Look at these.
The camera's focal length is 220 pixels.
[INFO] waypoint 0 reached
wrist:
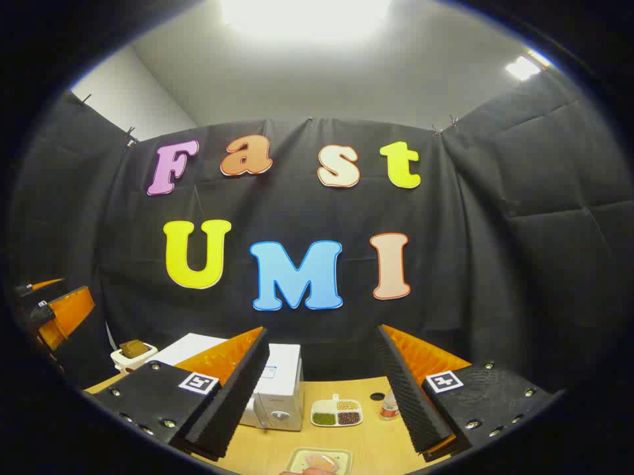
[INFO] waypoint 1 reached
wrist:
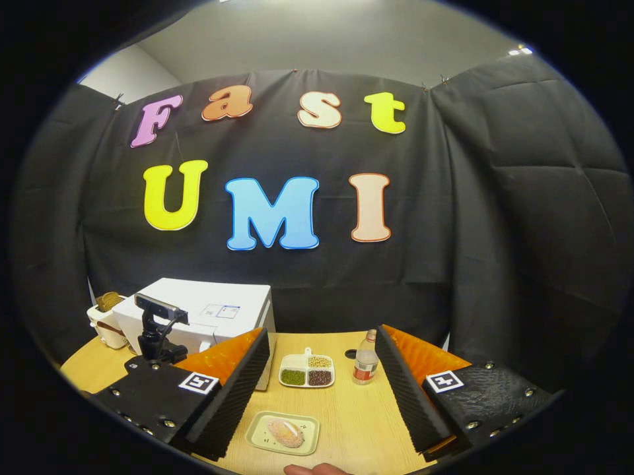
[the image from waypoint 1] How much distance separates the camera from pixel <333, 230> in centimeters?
75.7 cm or so.

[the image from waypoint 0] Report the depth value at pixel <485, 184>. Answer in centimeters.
60.3 cm from the camera.

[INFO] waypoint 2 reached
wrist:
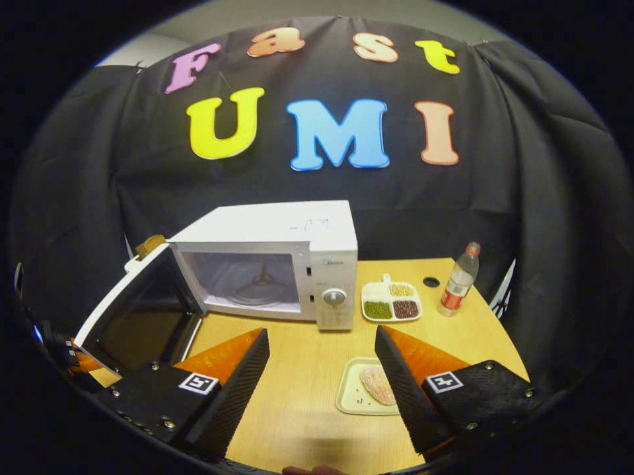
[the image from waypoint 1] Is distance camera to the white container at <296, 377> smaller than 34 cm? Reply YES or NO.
NO

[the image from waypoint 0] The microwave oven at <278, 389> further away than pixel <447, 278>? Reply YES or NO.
NO

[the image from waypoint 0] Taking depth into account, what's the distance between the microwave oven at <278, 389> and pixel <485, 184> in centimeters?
About 100.5 cm apart.

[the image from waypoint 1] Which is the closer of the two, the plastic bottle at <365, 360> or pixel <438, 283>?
The plastic bottle at <365, 360> is nearer.

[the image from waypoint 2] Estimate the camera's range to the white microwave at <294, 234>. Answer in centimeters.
It's about 39.4 cm away.

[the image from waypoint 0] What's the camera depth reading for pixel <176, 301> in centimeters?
Somewhere near 68.4 cm.

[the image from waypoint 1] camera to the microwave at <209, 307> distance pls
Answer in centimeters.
Depth: 43.2 cm.

